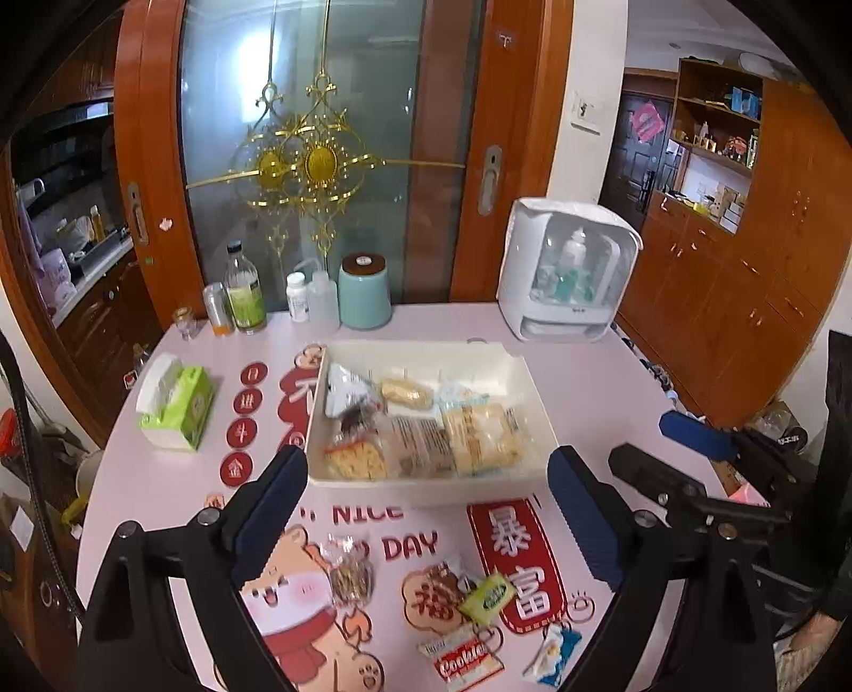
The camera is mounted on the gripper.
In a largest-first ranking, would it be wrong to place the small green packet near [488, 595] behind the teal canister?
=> No.
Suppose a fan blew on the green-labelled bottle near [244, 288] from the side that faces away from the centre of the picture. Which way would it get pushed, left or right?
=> Right.
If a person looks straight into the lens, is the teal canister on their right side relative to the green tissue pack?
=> No.
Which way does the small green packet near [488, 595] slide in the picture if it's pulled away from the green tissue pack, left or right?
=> Right.
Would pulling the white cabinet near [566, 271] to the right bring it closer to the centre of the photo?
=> No.
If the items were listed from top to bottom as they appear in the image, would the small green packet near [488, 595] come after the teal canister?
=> Yes.
